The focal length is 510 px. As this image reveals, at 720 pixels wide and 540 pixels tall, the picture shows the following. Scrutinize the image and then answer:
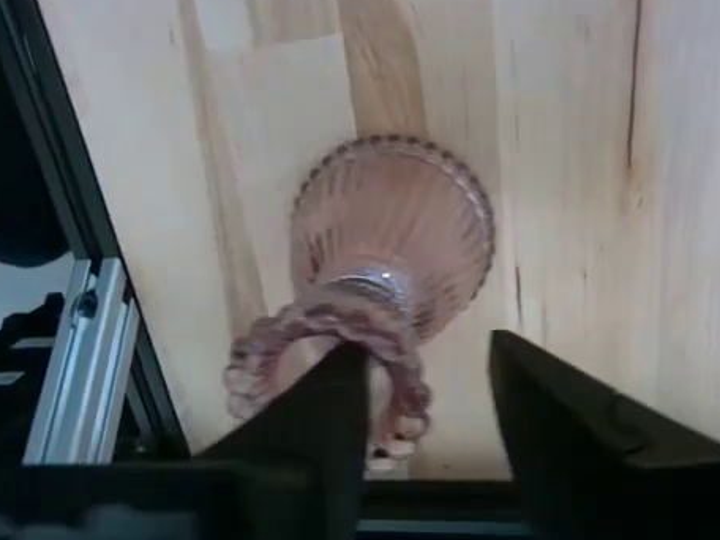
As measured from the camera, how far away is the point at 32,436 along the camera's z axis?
0.549ft

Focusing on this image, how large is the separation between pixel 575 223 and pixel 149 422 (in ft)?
0.63

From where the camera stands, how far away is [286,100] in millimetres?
165

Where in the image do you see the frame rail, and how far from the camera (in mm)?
(67, 360), 183 mm

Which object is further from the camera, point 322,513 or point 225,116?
point 225,116

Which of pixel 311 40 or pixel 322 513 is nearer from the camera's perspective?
pixel 322 513

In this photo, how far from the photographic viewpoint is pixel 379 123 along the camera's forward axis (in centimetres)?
16.2

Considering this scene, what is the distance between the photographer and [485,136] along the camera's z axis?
0.15 m

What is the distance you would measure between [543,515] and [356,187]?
94 mm

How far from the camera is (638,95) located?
14.2cm

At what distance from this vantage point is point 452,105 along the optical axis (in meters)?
0.15

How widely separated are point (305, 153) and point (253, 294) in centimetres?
6.0

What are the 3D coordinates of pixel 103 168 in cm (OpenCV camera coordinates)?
(-9.1, -3.6, 18.9)

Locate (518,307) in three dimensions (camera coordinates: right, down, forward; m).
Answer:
(0.056, 0.013, 0.178)

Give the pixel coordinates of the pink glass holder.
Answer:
[392, 250]

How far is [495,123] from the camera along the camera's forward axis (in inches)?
6.01

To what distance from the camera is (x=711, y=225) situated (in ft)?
0.49

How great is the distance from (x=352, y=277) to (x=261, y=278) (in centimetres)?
9.6

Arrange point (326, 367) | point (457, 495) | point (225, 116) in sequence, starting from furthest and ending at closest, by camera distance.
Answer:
point (457, 495) > point (225, 116) > point (326, 367)
